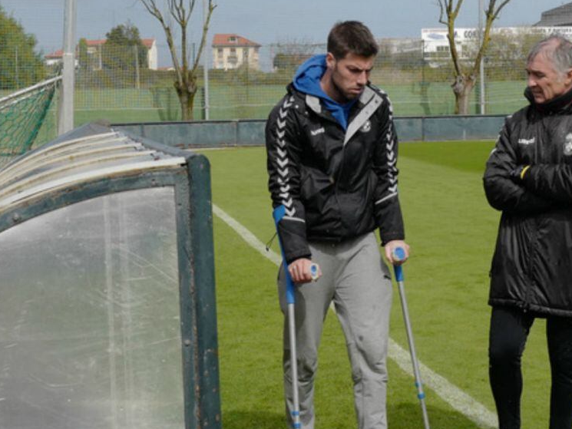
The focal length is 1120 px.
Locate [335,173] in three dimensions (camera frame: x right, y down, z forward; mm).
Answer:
(225, -190, 5144)

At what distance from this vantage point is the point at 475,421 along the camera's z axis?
6.15 m

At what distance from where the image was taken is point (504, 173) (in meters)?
5.22

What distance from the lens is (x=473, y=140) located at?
38.5m

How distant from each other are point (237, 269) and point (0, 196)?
821 centimetres

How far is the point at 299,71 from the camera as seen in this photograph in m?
5.21

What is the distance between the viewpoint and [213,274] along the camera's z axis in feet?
10.1

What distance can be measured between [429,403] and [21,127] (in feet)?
29.9

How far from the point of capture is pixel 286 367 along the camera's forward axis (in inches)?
209

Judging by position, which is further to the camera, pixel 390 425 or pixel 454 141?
pixel 454 141

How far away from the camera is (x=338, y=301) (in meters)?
5.25

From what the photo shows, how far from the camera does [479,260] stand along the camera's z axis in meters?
12.0

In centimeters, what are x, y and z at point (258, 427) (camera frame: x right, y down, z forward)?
(-15, 118, 622)

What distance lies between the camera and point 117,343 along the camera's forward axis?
3045 mm

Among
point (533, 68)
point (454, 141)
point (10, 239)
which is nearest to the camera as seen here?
point (10, 239)

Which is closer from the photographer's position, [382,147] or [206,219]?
[206,219]

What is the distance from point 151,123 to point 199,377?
34773 mm

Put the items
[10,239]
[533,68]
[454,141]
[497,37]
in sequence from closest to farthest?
1. [10,239]
2. [533,68]
3. [454,141]
4. [497,37]

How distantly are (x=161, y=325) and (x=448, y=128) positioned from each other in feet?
120

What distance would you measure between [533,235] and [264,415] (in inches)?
83.2

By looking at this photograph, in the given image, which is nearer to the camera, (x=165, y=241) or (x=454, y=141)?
(x=165, y=241)

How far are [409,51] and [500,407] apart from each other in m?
43.9

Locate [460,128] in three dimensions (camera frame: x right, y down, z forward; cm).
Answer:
(609, -301, 3917)
